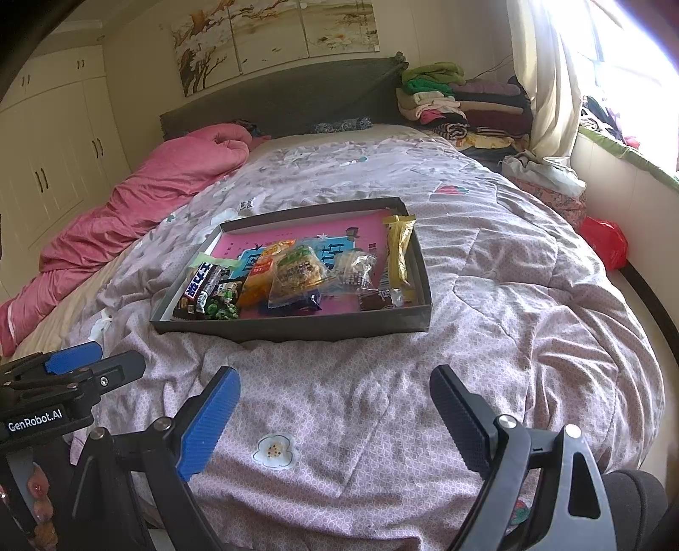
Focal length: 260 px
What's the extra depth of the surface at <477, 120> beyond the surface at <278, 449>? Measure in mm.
1059 millimetres
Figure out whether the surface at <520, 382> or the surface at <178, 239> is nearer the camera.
the surface at <520, 382>
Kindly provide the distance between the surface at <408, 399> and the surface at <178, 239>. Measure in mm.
509 millimetres
